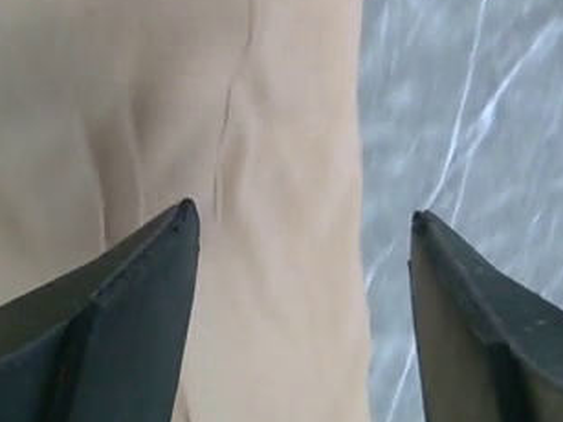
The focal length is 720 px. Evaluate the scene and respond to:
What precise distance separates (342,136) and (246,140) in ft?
0.179

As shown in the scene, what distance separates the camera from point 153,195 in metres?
0.266

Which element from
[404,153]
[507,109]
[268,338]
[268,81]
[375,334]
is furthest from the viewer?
[507,109]

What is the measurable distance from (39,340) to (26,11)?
162 mm

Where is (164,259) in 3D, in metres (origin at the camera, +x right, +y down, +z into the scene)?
(-0.019, 0.008, 0.123)

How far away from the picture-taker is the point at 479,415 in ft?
0.264

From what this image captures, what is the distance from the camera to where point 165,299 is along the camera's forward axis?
12.6 centimetres

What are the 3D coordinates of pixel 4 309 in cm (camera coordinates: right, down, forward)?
(-3.5, 1.2, 9.6)

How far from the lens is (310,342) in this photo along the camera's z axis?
0.347m

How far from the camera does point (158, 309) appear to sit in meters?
0.120

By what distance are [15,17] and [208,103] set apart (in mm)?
77

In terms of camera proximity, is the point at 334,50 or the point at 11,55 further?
the point at 334,50

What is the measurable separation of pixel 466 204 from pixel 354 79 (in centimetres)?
12.6

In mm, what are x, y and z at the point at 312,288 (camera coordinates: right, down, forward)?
(15, 35, 338)

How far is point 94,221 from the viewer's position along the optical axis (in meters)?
0.253

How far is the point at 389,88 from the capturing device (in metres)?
0.334

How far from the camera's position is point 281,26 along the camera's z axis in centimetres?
28.1

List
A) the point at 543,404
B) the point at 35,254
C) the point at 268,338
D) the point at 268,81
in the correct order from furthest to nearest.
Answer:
the point at 268,338
the point at 268,81
the point at 35,254
the point at 543,404

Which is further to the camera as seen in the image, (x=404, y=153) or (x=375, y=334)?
(x=375, y=334)

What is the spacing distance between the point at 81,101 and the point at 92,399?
6.39 inches

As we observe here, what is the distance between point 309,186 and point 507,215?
0.577ft

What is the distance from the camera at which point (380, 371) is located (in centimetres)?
39.3

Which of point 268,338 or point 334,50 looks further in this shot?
point 268,338
